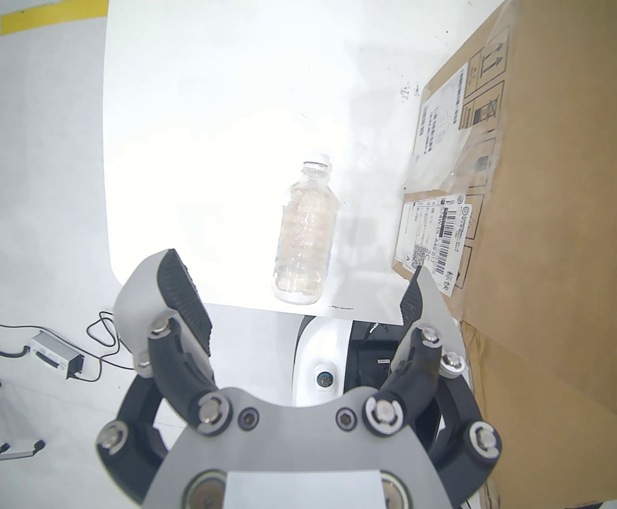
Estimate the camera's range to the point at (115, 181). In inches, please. 12.6 in
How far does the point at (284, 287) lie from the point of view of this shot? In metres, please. 0.298 m
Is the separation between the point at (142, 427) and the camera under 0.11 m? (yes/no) Yes
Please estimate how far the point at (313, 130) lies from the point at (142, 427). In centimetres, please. 31.9 cm
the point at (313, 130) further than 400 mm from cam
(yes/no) No
